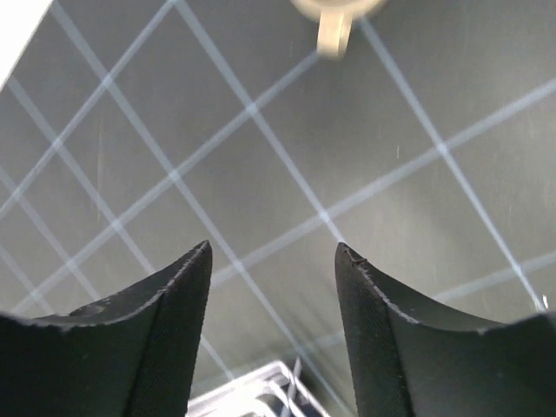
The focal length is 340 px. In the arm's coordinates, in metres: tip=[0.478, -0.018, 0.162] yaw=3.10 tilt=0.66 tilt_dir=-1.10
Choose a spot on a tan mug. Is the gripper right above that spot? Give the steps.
Tan mug: at (334, 15)
Spot straight below the gripper: (338, 180)
Gap right in the image ≈ 0.002 m
Gap up in the image ≈ 0.109 m
Image right, in the arm's axes = (cos(yaw), sin(yaw)) = (cos(3.10), sin(3.10)) = (-0.999, 0.042)
Image up, in the arm's axes = (-sin(yaw), cos(yaw)) = (-0.042, -0.999)
Move = gap right × image right + gap up × image up = 0.002 × (-0.999, 0.042) + 0.109 × (-0.042, -0.999) = (-0.007, -0.109) m
New position = tip + move = (0.478, -0.018) + (-0.007, -0.109) = (0.471, -0.127) m
Distance to move = √((-0.007)² + (-0.109)²) = 0.109 m
Lined up (within 0.02 m)? 0.109 ≥ 0.02, so no
